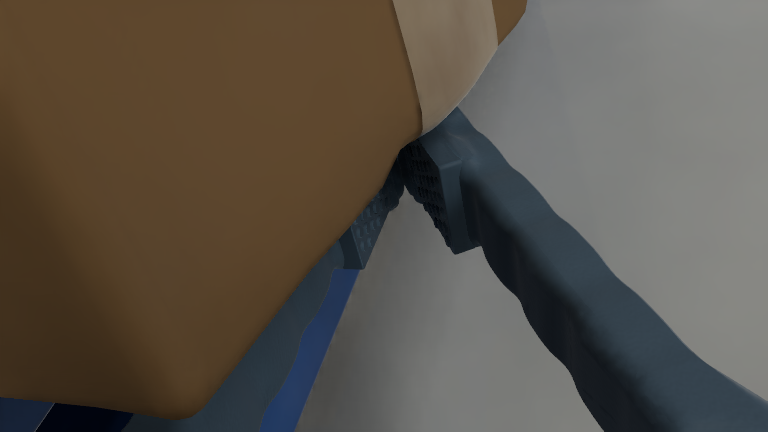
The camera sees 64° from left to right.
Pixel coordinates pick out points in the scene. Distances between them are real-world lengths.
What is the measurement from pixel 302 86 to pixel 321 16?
12mm

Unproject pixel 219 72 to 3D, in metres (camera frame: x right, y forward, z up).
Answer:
(-0.018, 0.066, 0.015)

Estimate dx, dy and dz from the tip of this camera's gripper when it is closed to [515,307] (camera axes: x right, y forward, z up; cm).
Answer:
(4.9, 7.0, -5.9)

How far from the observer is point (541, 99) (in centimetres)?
33.4

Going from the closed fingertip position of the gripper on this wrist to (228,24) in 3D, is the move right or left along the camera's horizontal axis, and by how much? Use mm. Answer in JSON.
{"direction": "left", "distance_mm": 21}

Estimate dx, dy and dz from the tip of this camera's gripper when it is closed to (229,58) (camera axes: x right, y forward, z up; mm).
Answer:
(-20, -108, -5)

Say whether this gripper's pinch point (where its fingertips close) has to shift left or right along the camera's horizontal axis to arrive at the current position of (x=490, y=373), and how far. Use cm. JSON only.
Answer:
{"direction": "right", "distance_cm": 3.6}

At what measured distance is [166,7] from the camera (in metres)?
0.060

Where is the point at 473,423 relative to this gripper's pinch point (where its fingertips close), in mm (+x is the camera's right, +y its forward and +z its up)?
(28, 43, -96)

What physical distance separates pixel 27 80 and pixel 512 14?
14.4 cm

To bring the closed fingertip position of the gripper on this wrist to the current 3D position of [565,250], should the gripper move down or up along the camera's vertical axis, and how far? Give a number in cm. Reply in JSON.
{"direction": "down", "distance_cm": 2.8}

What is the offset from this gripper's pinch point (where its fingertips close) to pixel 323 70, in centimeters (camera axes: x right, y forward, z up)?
(-1.2, -9.1, -0.2)

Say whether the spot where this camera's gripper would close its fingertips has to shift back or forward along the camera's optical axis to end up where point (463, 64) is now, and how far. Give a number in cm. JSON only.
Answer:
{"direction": "back", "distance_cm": 4.4}

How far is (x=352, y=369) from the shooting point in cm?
25.6

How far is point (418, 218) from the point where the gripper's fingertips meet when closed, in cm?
13.3

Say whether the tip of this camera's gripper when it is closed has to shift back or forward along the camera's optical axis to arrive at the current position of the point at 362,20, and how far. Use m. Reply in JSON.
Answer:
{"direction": "back", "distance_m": 0.081}

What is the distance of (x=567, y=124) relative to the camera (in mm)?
311

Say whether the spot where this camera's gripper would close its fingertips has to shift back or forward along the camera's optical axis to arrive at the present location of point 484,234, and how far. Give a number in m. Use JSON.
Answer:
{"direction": "back", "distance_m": 0.044}

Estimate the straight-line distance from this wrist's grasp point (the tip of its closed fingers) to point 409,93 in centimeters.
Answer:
6.7
